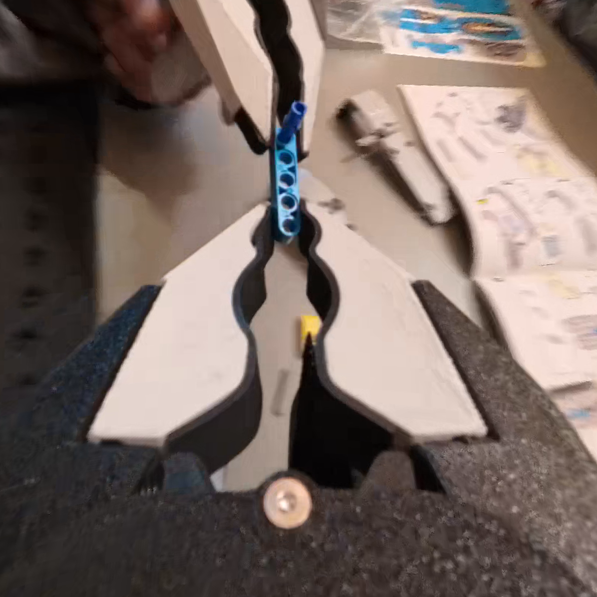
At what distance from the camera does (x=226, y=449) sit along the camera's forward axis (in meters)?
0.077

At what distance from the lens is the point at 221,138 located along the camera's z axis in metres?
0.270

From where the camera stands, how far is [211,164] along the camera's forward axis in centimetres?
26.2

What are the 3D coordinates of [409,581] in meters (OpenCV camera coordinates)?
(0.012, 0.031, 0.050)

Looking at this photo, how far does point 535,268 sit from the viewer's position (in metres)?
0.284

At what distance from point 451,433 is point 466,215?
26.2 centimetres

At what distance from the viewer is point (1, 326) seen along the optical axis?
0.187 m

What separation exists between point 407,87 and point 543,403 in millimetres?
325

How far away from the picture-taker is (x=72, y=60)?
0.216 meters

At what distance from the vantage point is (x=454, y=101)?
1.070 feet

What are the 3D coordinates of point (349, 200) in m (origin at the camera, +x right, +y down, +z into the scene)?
(0.036, -0.072, 0.277)

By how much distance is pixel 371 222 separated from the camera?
27.5cm

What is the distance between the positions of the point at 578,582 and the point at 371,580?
0.023m

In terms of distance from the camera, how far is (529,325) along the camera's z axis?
25.9 cm

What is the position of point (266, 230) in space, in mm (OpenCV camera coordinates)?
(-10, -21, 117)
